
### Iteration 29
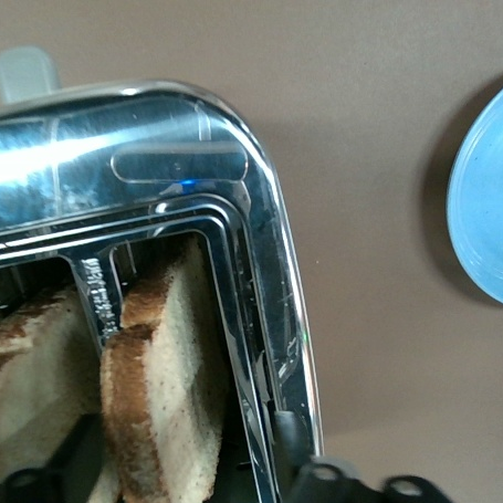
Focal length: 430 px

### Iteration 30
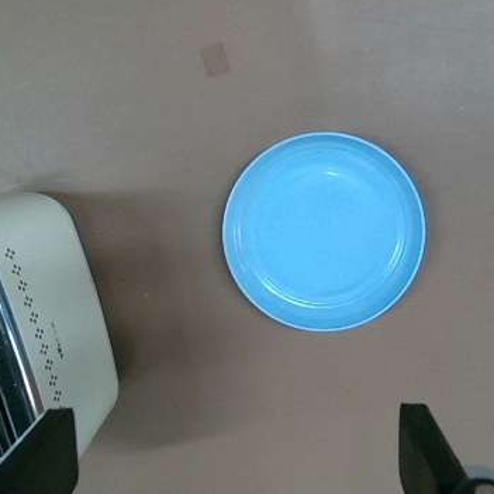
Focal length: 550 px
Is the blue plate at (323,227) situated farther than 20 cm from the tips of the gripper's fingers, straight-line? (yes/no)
yes
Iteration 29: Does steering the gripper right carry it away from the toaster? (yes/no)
yes
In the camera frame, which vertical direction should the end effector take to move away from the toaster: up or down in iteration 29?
down
